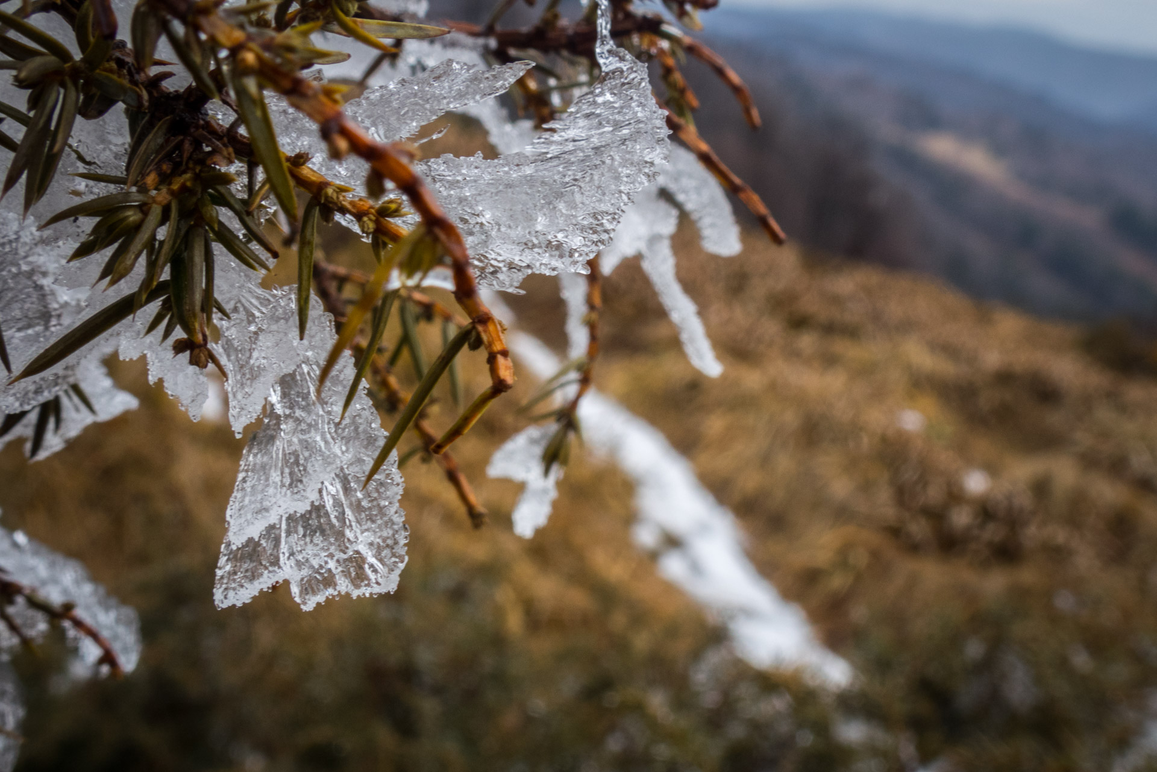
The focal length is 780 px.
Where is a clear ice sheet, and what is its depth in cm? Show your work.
Position in the image: (314, 495)
Opposite edges: (302, 608), (328, 316)
Size in the image = sqrt((328 - 302)^2 + (608 - 316)^2) = 293 px
Physical size ≈ 3.5 cm
Distance from the camera = focal length * physical size / size in the image = 780 * 3.5 / 293 = 9.3 cm
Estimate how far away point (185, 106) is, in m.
0.095
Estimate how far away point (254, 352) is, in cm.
9.8
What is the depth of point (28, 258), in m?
0.104
